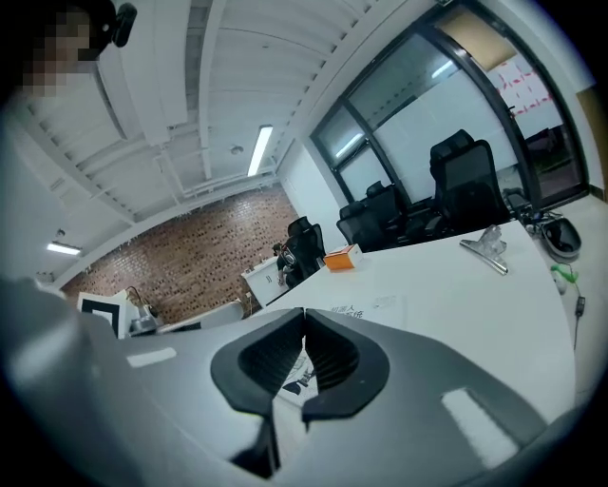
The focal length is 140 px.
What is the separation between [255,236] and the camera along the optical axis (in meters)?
2.927

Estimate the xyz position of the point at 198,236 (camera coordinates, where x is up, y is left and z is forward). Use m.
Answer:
(0.005, 2.064, 2.384)

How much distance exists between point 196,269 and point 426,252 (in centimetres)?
310.1

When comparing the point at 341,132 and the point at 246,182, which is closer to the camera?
the point at 341,132

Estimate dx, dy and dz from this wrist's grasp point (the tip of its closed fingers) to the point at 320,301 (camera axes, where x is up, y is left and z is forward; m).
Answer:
(-0.151, -0.057, 0.320)

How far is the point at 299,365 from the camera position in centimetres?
20.7

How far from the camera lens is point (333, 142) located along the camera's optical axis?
7.417 ft

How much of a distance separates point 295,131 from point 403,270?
109.49 inches

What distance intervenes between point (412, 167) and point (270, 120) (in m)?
2.288

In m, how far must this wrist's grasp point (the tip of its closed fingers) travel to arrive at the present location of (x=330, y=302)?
0.325

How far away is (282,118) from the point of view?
6.631 feet

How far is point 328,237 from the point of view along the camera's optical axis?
2.980m

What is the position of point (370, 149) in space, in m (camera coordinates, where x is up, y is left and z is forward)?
(1.305, -0.993, 1.841)

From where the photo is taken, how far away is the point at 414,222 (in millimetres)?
1380

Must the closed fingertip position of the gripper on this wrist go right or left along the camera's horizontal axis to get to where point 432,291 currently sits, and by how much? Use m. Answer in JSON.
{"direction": "right", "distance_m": 0.257}

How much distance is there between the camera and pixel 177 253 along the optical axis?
2134 millimetres

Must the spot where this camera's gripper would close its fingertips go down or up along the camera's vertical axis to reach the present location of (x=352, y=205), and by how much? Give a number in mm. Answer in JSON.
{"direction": "up", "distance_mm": 448}

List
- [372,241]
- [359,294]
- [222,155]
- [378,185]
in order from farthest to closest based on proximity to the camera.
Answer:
[222,155], [378,185], [372,241], [359,294]

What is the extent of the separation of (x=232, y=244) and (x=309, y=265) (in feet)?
6.078

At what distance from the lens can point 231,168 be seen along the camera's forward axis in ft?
8.474

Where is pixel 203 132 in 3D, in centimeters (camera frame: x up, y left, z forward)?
(129.4, 125.9, 131.8)

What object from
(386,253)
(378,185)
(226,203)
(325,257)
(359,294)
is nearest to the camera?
(359,294)

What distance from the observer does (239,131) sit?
6.092 feet

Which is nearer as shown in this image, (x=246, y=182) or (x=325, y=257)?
(x=325, y=257)

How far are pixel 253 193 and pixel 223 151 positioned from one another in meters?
1.161

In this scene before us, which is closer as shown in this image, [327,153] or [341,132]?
[341,132]

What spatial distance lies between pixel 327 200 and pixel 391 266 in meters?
2.276
